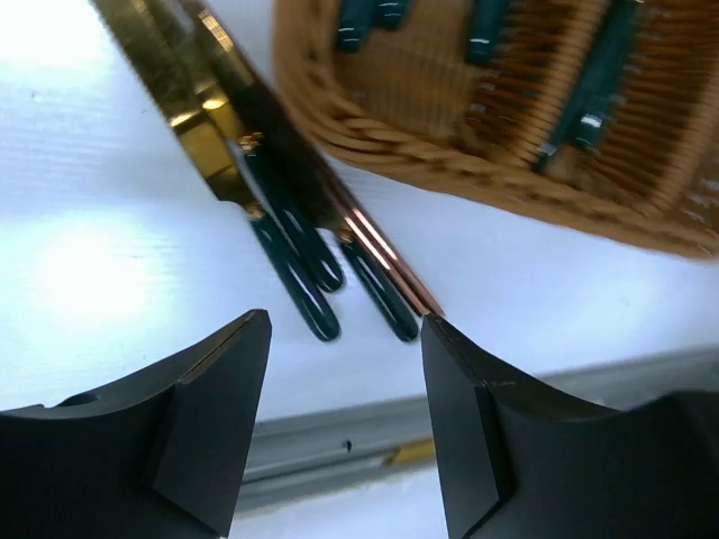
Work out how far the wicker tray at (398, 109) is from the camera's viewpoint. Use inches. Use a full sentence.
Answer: In camera coordinates, the wicker tray has a depth of 7.8 in.
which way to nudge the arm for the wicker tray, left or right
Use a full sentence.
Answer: Aligning the TCP with the wicker tray requires a shift to the right.
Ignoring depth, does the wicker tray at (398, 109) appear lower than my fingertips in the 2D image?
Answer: No.
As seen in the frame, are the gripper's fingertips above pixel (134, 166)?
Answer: No.
